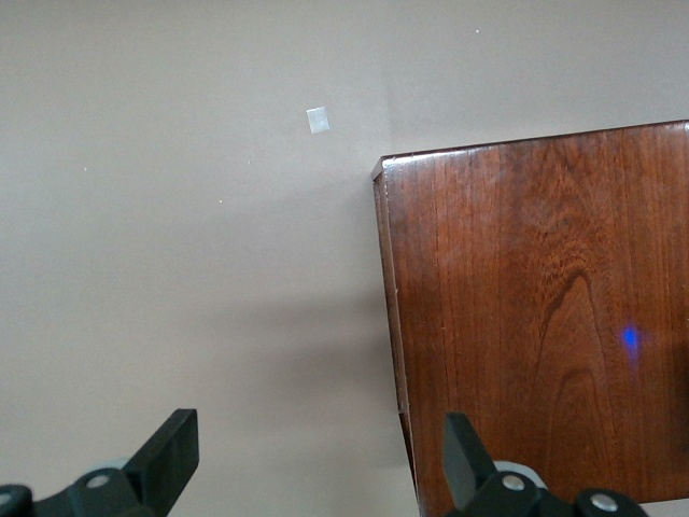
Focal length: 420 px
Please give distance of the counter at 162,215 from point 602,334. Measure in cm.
My estimate is 52.6 centimetres.
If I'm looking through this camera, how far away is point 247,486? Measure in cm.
Maybe 61.3 centimetres.
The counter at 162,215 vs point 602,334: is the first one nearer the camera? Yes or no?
No.
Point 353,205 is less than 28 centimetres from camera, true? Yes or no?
No.
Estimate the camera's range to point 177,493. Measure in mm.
Looks like 133 millimetres.
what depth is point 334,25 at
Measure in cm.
52.2 centimetres, roughly.
